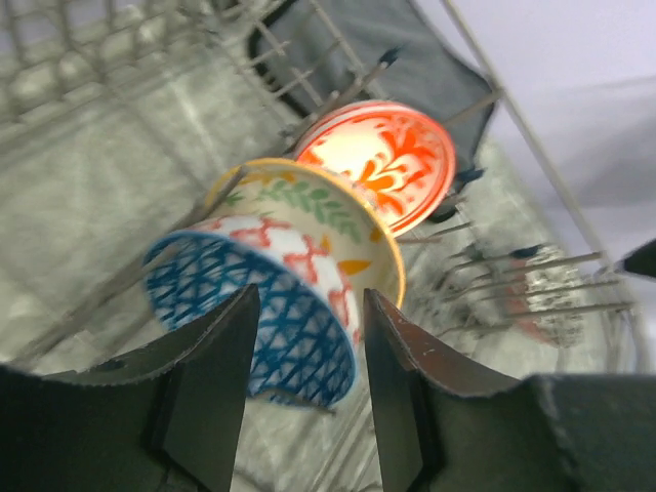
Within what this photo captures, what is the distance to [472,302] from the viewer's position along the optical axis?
44.6cm

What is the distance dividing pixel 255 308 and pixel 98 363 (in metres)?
0.154

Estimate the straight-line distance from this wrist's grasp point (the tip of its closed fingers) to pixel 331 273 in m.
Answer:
0.036

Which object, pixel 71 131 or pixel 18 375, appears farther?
pixel 71 131

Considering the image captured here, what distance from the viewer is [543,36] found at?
479 millimetres

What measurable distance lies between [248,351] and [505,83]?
54.6 cm

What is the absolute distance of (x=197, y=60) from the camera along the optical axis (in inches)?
12.71

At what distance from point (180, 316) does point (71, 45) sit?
18.4 cm

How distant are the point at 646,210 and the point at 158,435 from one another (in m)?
0.678

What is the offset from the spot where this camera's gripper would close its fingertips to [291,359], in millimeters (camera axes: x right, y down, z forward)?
(-13, 42, 68)

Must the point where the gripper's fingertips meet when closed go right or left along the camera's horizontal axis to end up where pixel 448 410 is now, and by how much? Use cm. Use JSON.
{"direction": "right", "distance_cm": 2.1}

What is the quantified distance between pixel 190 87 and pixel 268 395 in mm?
240

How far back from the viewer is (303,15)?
1.294ft

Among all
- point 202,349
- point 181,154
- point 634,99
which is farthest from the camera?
point 634,99

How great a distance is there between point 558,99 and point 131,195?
519 millimetres

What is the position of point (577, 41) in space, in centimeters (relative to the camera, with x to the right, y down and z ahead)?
(29.4, -24.2, 46.4)

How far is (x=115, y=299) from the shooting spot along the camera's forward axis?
25.1cm

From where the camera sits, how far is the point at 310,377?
21.1cm

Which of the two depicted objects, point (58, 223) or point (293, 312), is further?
point (58, 223)

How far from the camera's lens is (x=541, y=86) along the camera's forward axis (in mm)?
514

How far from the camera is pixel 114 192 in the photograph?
0.265 meters

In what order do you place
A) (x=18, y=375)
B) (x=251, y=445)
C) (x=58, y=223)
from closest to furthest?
(x=18, y=375), (x=58, y=223), (x=251, y=445)

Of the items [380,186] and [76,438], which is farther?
[380,186]

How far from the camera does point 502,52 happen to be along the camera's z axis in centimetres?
51.3

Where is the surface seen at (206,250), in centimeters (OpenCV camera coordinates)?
(-6.4, 0.1, 21.3)

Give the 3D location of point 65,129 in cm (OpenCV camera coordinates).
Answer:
(-16.9, -7.7, 25.6)

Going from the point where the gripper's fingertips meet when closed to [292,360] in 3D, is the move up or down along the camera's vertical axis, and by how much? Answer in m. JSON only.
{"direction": "down", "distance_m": 0.043}
